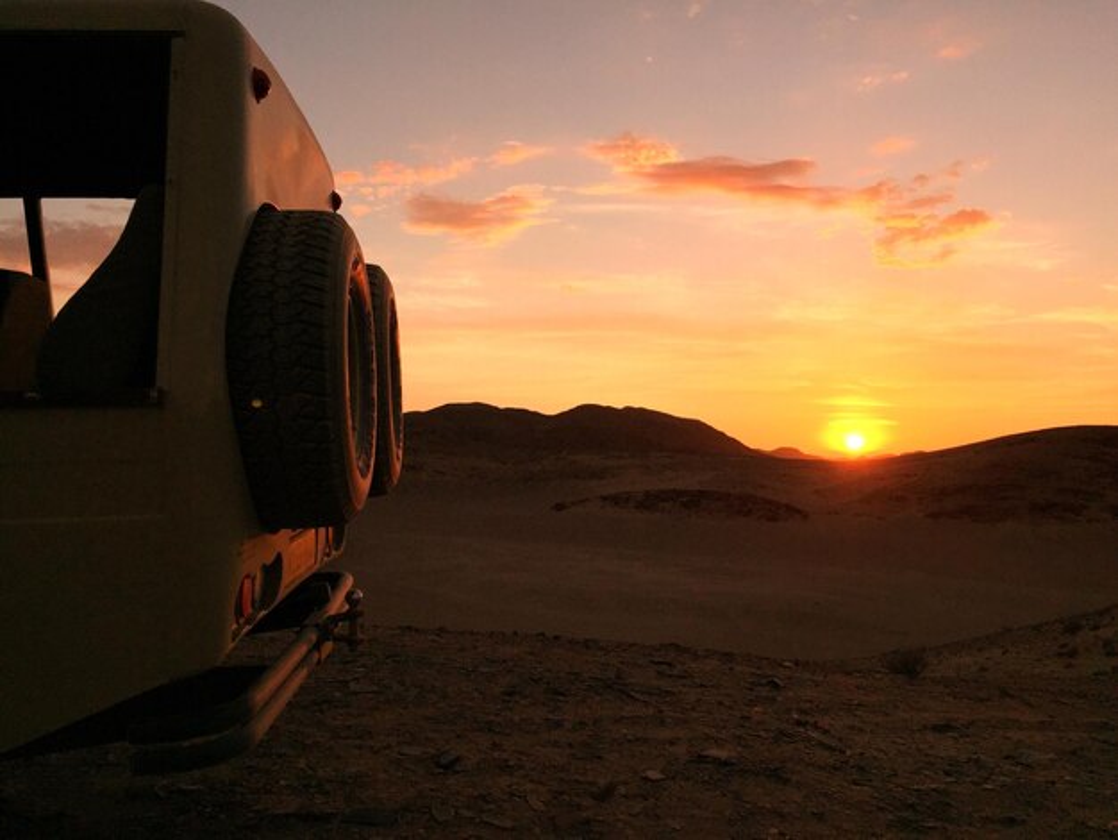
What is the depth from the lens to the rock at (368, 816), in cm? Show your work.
Edges: (345, 818), (398, 818)
Real span across the view ≈ 24.5 cm
Span in pixels = 398 - 345 = 53 px
Focal length ≈ 970 px
Distance = focal length · real span / span in pixels = 970 · 24.5 / 53 = 448.4 cm
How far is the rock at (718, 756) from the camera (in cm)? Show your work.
Edges: (696, 754), (736, 759)
Real span across the view ≈ 22.1 cm
Span in pixels = √((736 - 696)² + (759 - 754)²) = 40 px
Distance = focal length · real span / span in pixels = 970 · 22.1 / 40 = 535.9 cm
